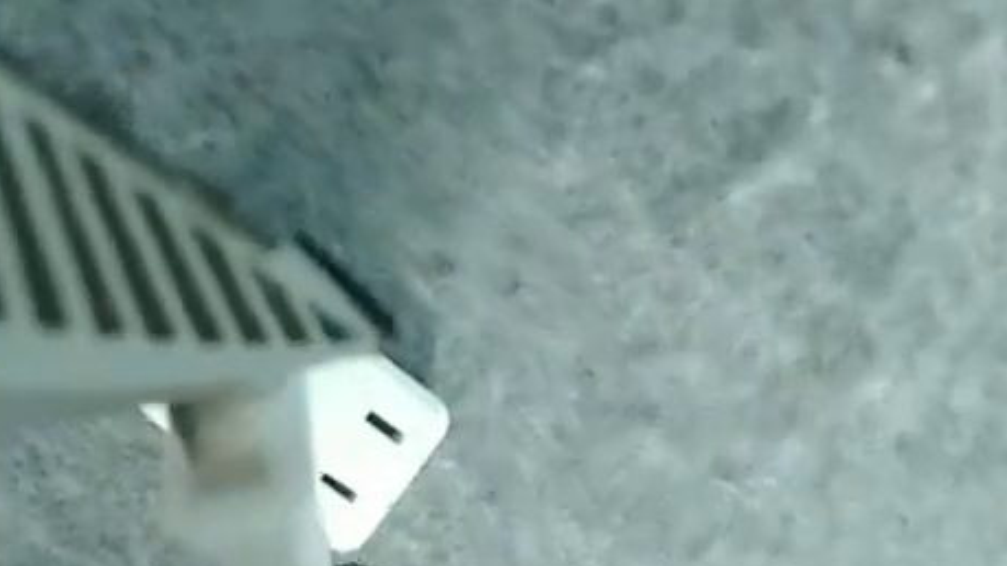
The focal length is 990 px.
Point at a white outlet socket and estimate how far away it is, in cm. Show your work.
Pixel: (363, 453)
Opposite edges: (371, 357), (390, 511)
Size in the image = sqrt((390 - 371)^2 + (511 - 357)^2) = 155 px
Real size: about 2.8 cm
Distance from the camera = focal length * real size / size in the image = 990 * 2.8 / 155 = 17.9 cm
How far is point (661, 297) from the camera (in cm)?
17.6
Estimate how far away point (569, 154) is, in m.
0.170
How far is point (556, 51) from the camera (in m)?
0.166
